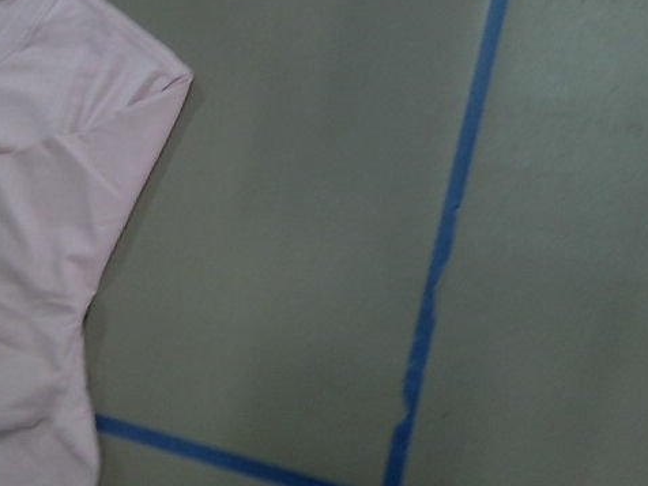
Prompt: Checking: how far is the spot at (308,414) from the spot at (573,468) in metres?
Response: approx. 0.146 m

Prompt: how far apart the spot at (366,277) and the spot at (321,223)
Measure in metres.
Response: approx. 0.043 m

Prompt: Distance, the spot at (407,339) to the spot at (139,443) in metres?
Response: approx. 0.170 m

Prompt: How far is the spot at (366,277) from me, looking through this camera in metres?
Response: approx. 0.373 m

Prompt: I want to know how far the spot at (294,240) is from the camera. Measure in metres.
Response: approx. 0.384 m

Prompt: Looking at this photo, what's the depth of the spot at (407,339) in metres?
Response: approx. 0.362 m

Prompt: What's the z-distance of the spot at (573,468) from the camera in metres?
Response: approx. 0.335 m

